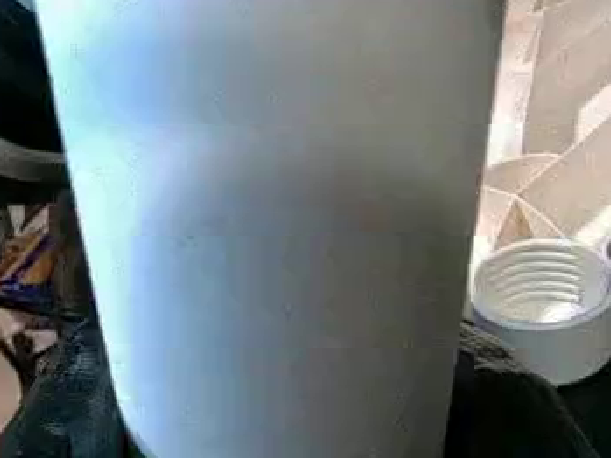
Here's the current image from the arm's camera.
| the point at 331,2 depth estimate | 1.8 inches |
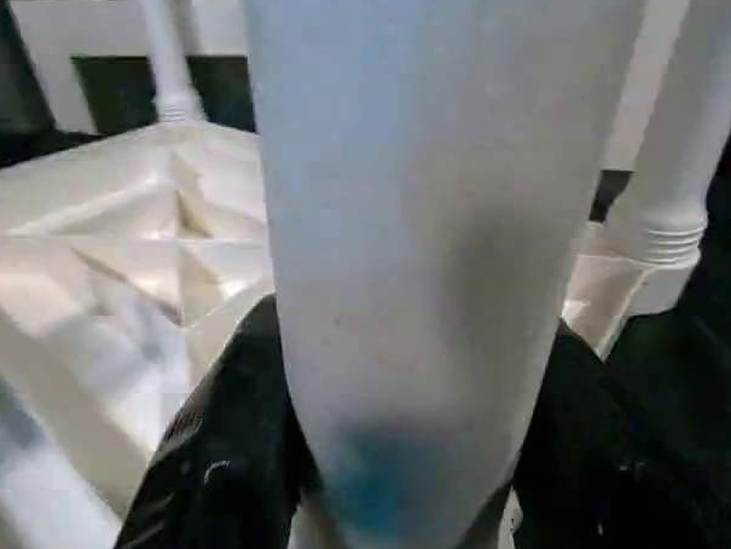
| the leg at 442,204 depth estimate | 1.9 inches |
